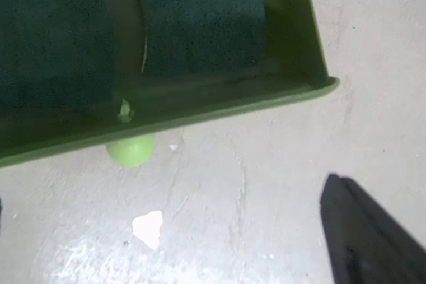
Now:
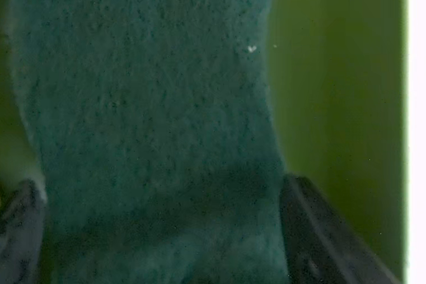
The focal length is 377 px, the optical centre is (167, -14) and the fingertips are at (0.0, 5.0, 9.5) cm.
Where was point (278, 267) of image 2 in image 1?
[257, 16]
